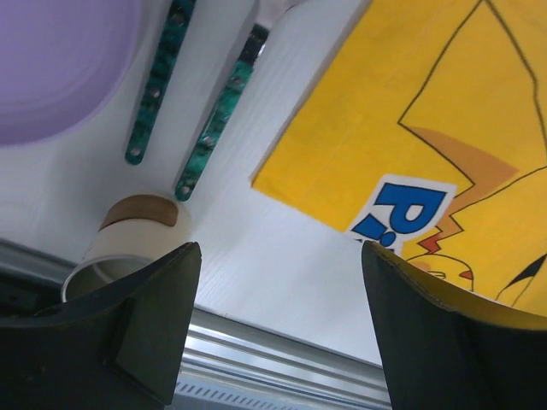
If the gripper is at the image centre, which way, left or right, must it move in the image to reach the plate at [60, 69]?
left
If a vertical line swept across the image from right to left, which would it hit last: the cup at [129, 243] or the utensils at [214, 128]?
the cup
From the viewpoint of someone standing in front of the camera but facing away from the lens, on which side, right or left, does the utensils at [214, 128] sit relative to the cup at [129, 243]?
right
